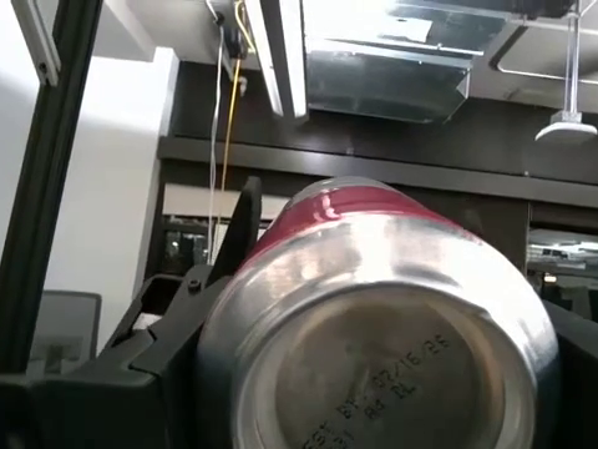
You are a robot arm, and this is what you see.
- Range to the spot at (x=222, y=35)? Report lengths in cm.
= 291
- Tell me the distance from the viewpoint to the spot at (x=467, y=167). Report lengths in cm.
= 330
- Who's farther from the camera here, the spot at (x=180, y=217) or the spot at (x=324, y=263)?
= spot at (x=180, y=217)
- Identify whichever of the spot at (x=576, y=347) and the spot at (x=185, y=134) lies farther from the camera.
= spot at (x=185, y=134)
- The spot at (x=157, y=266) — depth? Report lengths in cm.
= 350
